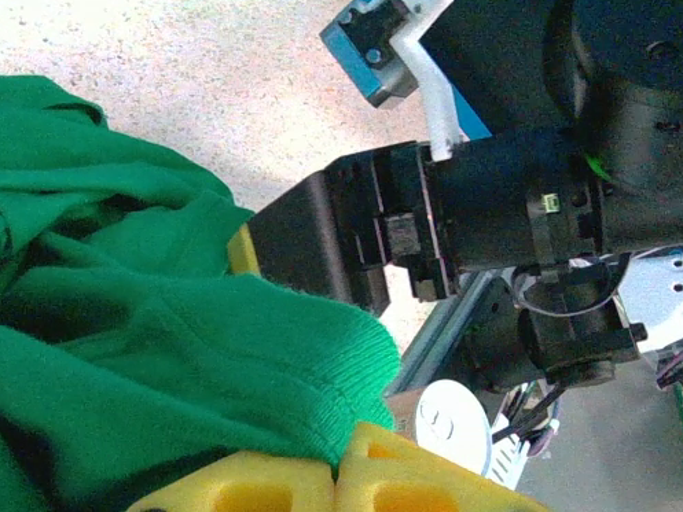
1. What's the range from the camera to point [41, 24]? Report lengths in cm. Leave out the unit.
37.3
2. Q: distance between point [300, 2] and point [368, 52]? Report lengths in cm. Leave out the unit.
40.5
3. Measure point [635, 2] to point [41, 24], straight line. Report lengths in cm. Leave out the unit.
38.7
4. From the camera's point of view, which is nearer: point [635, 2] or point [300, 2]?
point [635, 2]
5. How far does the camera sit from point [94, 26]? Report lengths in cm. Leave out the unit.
39.8
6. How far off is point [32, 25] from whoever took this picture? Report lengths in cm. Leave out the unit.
36.8
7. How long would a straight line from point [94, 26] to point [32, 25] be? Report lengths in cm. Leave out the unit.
4.4
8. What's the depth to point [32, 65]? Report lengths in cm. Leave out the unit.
35.6
